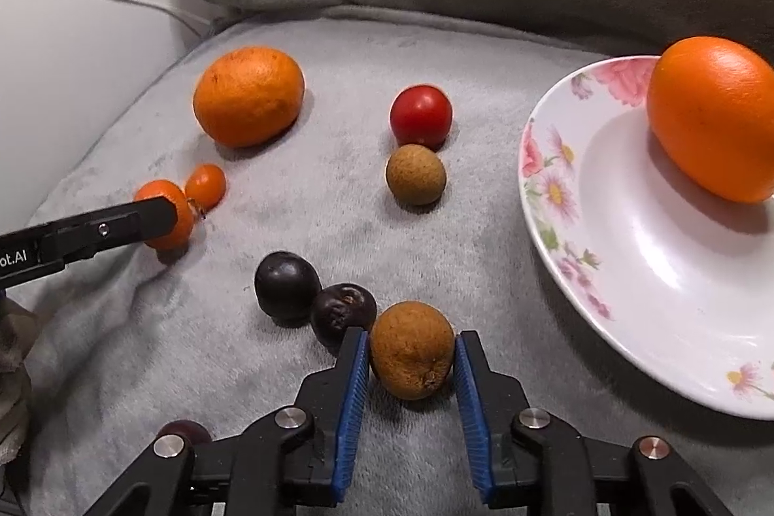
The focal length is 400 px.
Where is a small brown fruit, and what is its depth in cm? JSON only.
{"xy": [412, 339], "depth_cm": 11.4}
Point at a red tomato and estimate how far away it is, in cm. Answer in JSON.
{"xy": [420, 114], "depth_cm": 18.6}
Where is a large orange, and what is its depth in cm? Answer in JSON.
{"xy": [249, 93], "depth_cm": 20.5}
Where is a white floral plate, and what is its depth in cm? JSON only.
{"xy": [656, 265], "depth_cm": 13.1}
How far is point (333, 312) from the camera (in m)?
0.134
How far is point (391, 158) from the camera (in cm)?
17.4
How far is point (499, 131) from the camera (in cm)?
19.6
